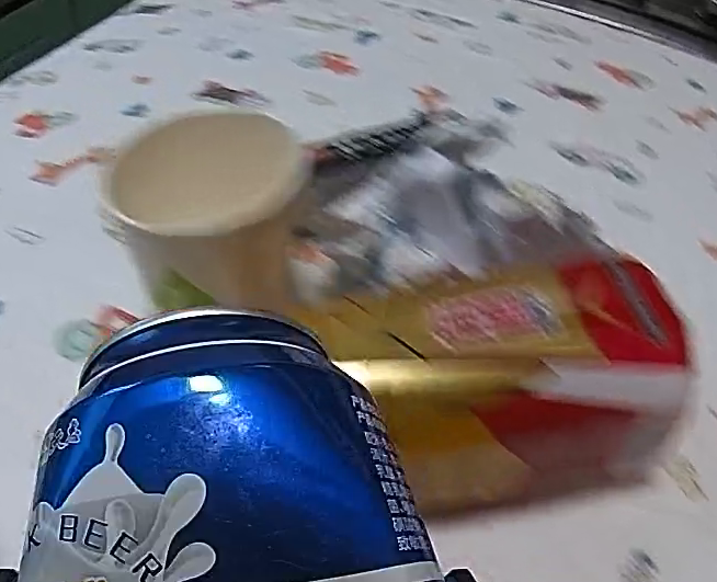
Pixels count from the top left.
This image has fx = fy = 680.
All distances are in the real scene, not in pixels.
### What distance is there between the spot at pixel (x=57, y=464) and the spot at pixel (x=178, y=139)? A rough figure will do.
~165 mm

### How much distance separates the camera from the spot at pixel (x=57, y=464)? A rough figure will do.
~98 mm

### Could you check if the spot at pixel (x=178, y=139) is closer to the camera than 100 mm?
nope

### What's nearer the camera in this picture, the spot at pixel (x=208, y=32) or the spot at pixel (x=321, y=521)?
the spot at pixel (x=321, y=521)

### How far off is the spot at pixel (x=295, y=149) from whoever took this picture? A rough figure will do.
~226 mm

